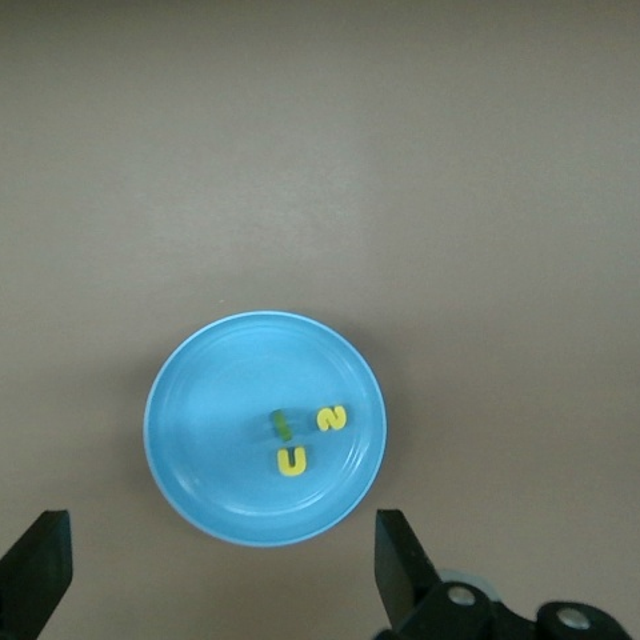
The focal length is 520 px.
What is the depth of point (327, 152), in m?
0.423
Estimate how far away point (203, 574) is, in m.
0.455
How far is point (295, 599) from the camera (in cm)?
45.8
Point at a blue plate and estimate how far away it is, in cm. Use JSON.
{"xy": [246, 463], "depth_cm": 44.1}
